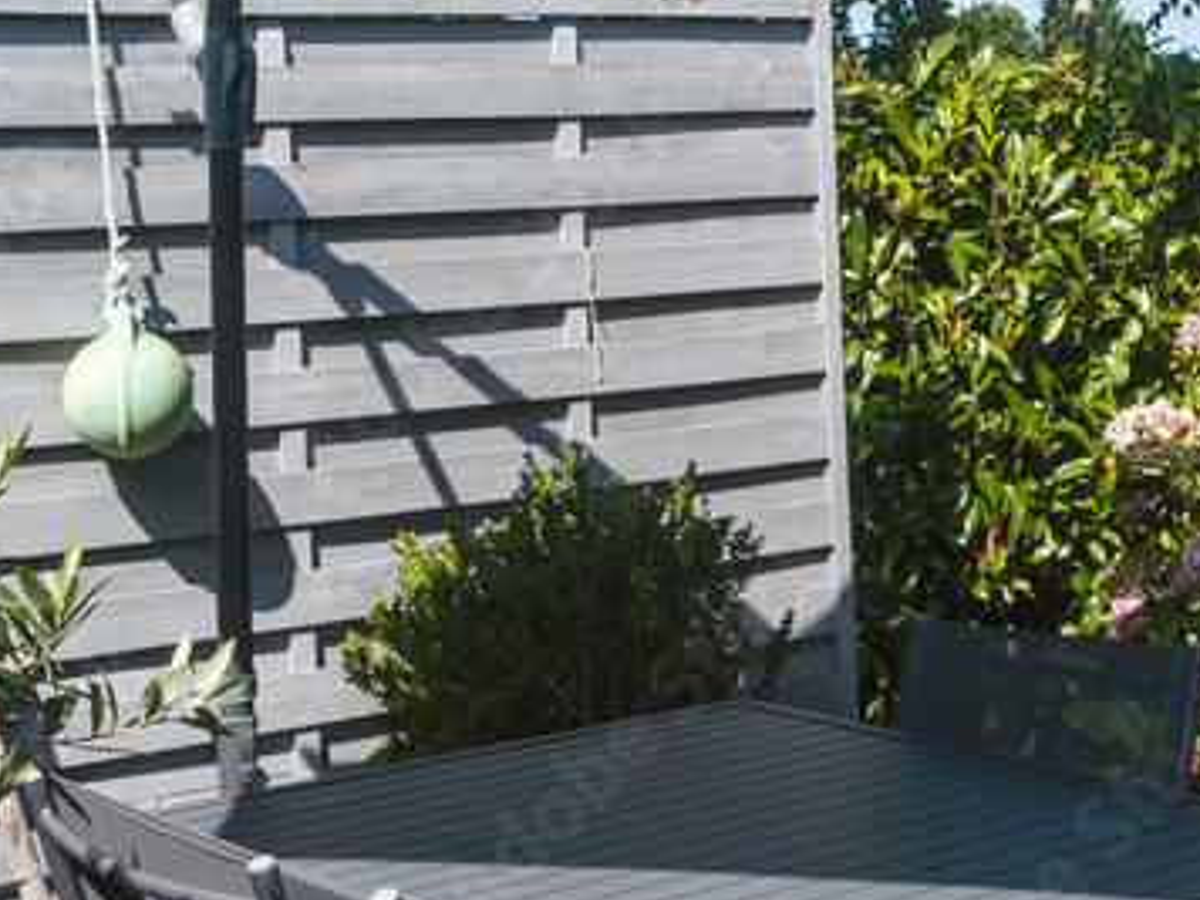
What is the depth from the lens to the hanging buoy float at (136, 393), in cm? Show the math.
Opposite edges: (138, 325), (138, 461)
Physical span parallel to the image plane ~ 25.2 cm
Span in the image = 461 - 325 = 136 px
Focal length ~ 2190 px
Depth = focal length * physical span / span in the image = 2190 * 25.2 / 136 = 405.8 cm
